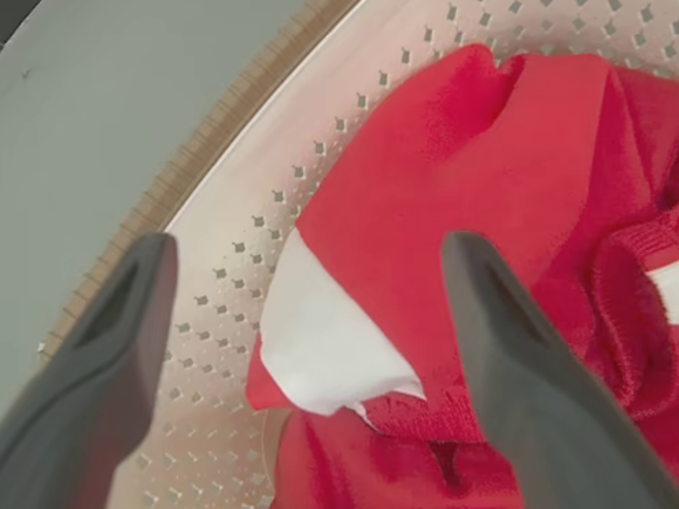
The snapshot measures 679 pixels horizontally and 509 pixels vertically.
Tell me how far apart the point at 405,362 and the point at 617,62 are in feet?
0.530

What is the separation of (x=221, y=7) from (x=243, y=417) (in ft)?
0.820

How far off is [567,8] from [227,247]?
161 mm

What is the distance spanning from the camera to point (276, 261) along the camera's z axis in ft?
0.897

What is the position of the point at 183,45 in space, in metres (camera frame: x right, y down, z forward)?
(-0.098, -0.131, 0.406)

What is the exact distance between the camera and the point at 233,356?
28.3 cm

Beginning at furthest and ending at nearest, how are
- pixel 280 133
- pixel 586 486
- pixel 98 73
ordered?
pixel 98 73 > pixel 280 133 > pixel 586 486

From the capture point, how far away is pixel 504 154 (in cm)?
22.8

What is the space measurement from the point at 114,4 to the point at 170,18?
4.8cm

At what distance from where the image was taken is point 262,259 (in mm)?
267

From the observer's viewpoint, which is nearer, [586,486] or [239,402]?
[586,486]

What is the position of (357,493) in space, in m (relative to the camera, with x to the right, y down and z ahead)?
(0.007, 0.090, 0.266)

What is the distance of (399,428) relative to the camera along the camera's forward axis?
0.868ft

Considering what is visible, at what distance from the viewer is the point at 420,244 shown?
0.211m

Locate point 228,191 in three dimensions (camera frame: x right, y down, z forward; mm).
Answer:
(-38, -21, 227)

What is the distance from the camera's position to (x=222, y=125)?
0.687 feet

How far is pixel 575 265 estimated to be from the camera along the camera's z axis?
249mm

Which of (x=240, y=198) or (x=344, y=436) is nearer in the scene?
(x=240, y=198)

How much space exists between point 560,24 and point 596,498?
0.233 m

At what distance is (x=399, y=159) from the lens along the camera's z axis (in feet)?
0.771

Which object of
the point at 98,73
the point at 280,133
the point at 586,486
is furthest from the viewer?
the point at 98,73

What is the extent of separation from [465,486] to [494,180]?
0.107 meters
